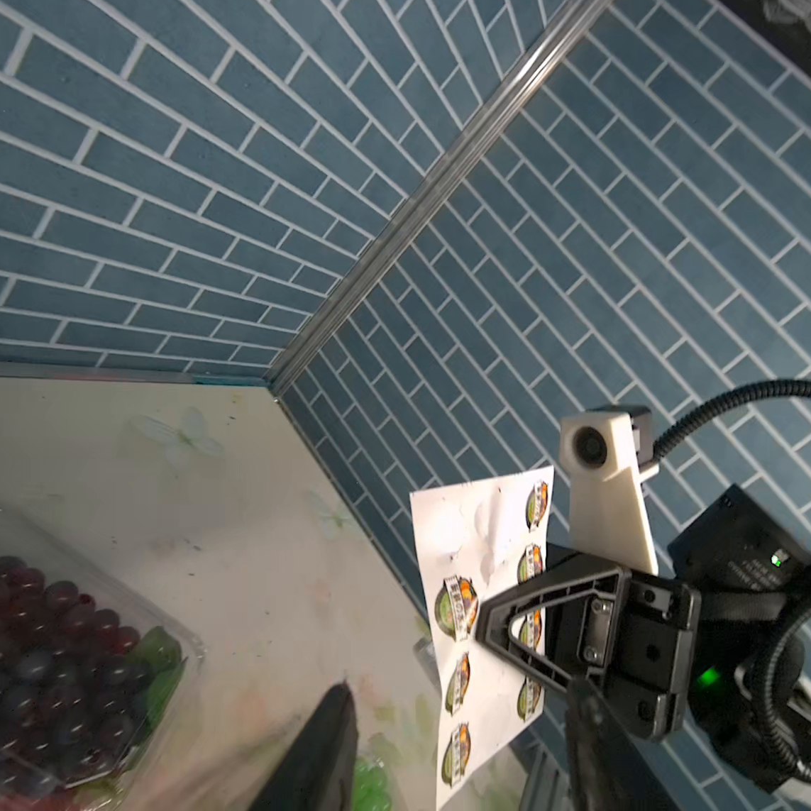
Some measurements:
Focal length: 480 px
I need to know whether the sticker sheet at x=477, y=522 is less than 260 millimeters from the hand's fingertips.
yes

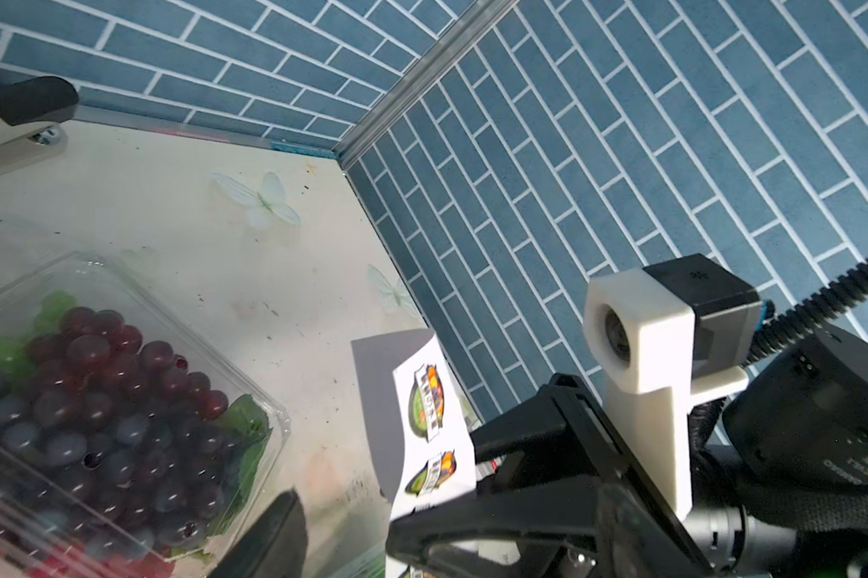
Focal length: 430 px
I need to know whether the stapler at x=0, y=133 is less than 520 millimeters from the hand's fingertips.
yes

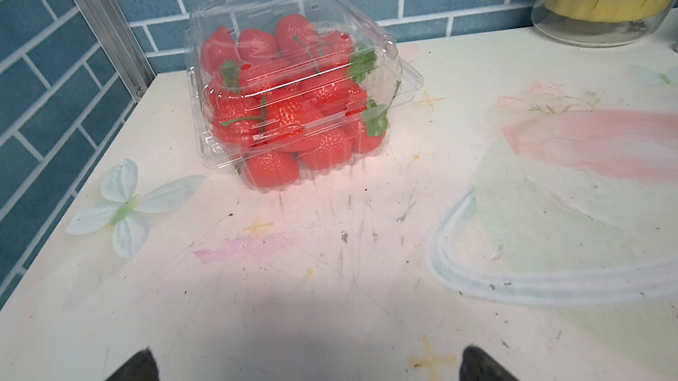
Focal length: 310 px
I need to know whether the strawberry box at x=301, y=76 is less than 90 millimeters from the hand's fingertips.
no

